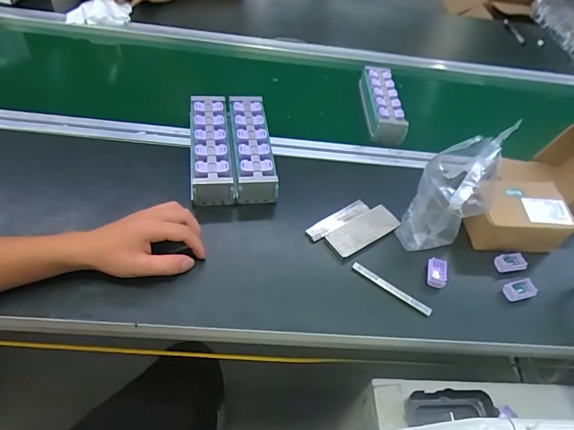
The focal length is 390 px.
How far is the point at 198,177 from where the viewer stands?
50.9 centimetres

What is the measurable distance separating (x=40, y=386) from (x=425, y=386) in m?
1.040

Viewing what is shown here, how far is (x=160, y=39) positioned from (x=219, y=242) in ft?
1.792

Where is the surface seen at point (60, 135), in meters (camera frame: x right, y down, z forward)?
(-0.344, -0.121, 0.597)

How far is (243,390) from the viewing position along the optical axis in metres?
1.056

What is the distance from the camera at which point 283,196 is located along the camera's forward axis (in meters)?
0.563

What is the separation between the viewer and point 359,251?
20.34 inches

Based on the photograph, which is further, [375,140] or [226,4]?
[226,4]

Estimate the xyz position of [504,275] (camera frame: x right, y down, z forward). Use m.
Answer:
(0.290, 0.081, 0.526)

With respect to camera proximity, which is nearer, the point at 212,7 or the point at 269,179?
the point at 269,179

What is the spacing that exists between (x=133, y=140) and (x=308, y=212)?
0.302 meters

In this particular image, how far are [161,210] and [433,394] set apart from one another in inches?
15.98

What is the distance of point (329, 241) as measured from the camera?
51.9 cm

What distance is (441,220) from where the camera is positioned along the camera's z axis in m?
0.491

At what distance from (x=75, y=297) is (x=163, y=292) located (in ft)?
0.302

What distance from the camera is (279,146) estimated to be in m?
0.643

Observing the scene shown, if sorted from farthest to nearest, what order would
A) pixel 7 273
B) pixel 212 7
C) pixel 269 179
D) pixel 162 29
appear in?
pixel 212 7
pixel 162 29
pixel 269 179
pixel 7 273

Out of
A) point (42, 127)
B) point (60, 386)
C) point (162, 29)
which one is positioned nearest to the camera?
point (42, 127)

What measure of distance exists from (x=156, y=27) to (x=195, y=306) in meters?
0.649

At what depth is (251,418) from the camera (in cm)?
102.6

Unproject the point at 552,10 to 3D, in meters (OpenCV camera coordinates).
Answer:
(0.755, -0.582, 1.120)

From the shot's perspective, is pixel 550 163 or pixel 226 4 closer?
pixel 550 163

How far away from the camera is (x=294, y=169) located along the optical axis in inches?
24.06
